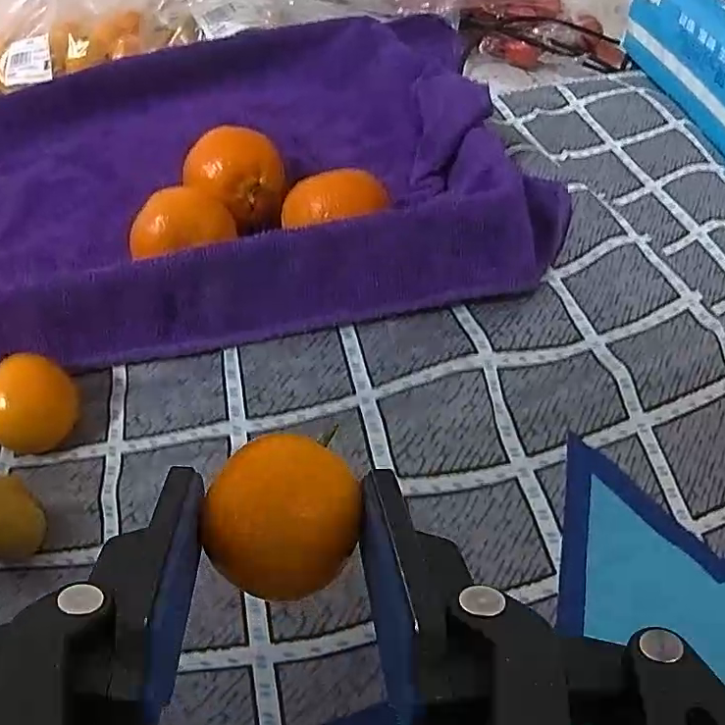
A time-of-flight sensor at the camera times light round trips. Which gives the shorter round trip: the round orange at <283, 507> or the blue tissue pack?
The round orange.
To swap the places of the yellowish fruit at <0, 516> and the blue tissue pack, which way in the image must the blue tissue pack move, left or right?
Left.
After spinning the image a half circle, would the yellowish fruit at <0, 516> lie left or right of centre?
Right.
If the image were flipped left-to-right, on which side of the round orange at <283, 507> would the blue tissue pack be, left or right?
Left.
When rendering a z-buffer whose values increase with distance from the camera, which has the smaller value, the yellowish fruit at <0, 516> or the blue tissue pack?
The yellowish fruit.
